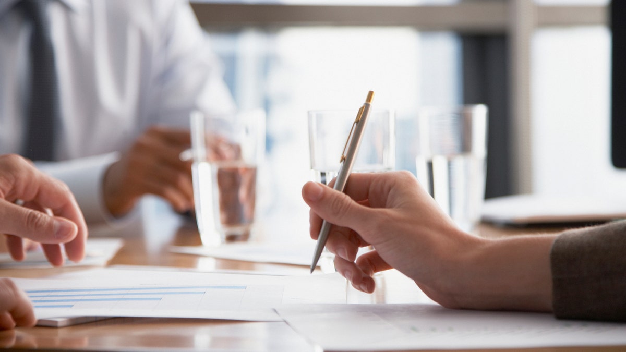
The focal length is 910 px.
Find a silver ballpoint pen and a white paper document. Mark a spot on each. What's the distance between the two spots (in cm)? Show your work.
Silver ballpoint pen: at (345, 168), depth ~ 63.7 cm
White paper document: at (177, 293), depth ~ 64.0 cm
Gap in the image plane ~ 14.7 cm
Depth gap = 64.0 - 63.7 = 0.3 cm
Total distance = sqrt(gap in the image plane**2 + depth gap**2) = sqrt(14.7**2 + 0.3**2) = 14.7 cm
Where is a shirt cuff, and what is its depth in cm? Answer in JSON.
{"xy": [86, 184], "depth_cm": 110.6}
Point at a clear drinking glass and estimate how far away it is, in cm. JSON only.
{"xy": [226, 173], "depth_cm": 93.3}
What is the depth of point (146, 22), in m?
1.434
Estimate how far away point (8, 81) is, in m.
1.269
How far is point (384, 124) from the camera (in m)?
0.759
